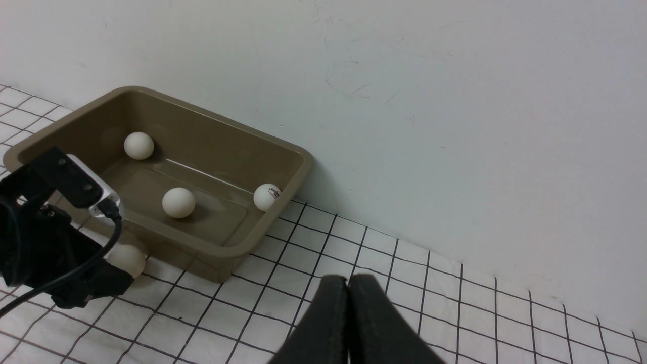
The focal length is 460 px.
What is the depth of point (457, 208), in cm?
60.4
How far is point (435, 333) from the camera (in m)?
0.56
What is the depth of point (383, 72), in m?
0.52
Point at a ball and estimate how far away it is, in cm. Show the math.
Location: (178, 201)
Endpoints: (178, 187), (178, 218)
Apparent size = 218 - 187 = 31 px
True size: about 4.0 cm
Distance = focal length * true size / apparent size = 460 * 4.0 / 31 = 59.4 cm
